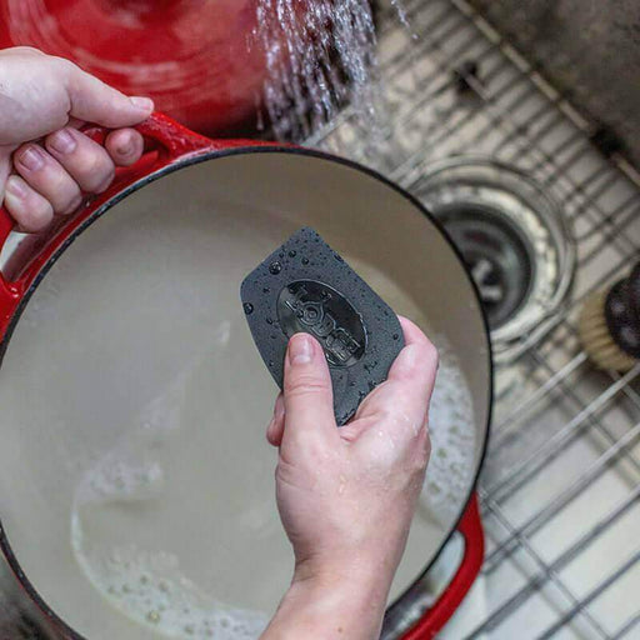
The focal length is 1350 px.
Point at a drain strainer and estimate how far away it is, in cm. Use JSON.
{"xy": [504, 245], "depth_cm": 83.4}
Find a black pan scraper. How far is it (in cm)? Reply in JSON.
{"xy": [323, 315], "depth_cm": 60.9}
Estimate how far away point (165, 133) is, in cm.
64.5
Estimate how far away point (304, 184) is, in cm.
72.7
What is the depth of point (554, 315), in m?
0.811
